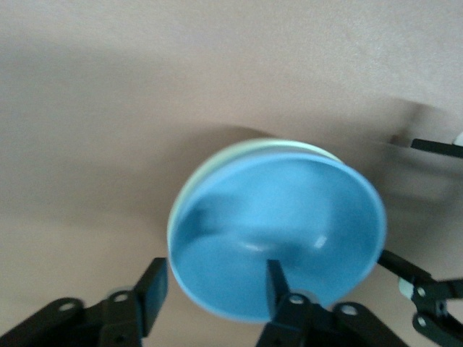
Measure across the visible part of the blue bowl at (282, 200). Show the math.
Real span ~ 14.9 cm
Edge pixels: (169, 252), (380, 200)
Span in the image = sqrt((380 - 169)**2 + (252 - 200)**2) = 217 px
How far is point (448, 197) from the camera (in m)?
0.241
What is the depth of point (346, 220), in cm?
21.5
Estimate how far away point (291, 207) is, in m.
0.230
